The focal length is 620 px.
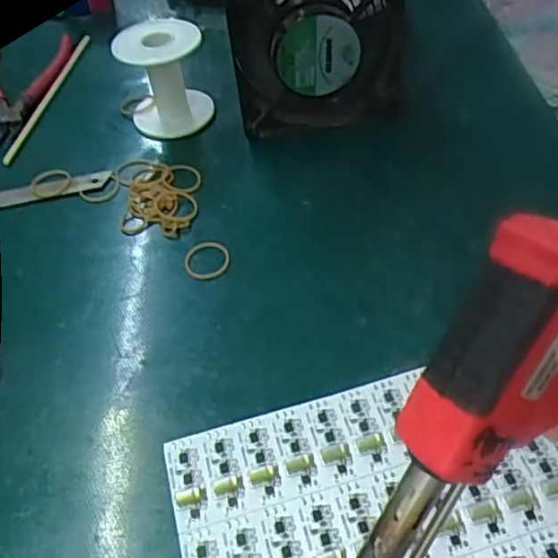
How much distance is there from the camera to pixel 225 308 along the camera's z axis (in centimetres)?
37.1

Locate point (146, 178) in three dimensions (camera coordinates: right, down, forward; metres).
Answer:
(-0.096, -0.073, 0.449)

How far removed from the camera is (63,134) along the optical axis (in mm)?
501

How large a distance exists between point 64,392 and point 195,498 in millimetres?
101

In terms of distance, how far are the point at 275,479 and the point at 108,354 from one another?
0.12m

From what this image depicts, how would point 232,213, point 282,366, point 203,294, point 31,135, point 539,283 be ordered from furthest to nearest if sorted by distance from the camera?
point 31,135 > point 232,213 > point 203,294 > point 282,366 > point 539,283

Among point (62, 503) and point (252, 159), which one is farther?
point (252, 159)

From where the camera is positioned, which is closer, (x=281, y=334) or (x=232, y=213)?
(x=281, y=334)

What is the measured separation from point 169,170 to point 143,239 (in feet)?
0.21

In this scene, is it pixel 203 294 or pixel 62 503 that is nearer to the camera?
pixel 62 503

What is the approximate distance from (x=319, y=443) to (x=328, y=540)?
0.05 meters

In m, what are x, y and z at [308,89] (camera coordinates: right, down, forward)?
(0.021, -0.138, 0.448)

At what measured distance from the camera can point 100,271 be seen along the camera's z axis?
15.63 inches

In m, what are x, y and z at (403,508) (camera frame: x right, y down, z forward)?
(0.040, 0.074, 0.201)

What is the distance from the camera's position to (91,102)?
1.768 ft

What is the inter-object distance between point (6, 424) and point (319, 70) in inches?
12.05

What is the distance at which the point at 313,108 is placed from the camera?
46.3 centimetres

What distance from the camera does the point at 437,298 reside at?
1.196 feet

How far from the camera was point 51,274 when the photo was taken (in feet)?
1.30

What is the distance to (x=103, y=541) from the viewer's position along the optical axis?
0.929 ft

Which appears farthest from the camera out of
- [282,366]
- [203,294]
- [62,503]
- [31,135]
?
[31,135]

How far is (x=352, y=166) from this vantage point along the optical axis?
1.507 feet

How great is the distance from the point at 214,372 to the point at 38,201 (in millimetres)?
200
